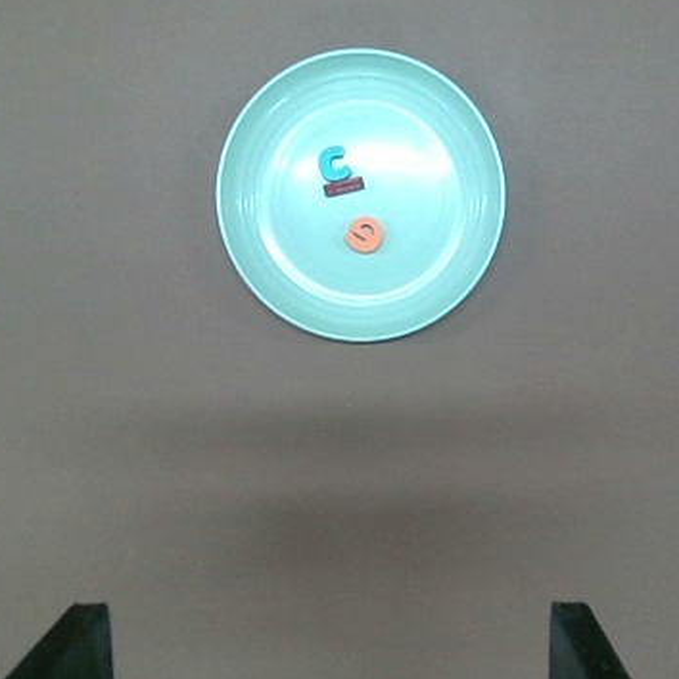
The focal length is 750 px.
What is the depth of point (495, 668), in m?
0.576
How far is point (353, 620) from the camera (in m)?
0.571
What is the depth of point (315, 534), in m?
0.563
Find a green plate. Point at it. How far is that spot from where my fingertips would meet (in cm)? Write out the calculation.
Where the fingertips would meet: at (333, 619), depth ≈ 16.4 cm
Green plate: at (263, 261), depth ≈ 52.5 cm
Forward = object depth - fingertip depth = 52.5 - 16.4 = 36.1 cm
Right of the fingertips ≈ -7.2 cm
Down from the fingertips ≈ -11.6 cm
Distance = √(forward² + right² + down²) = √(36.1² + (-7.2)² + (-11.6)²) = 38.6 cm
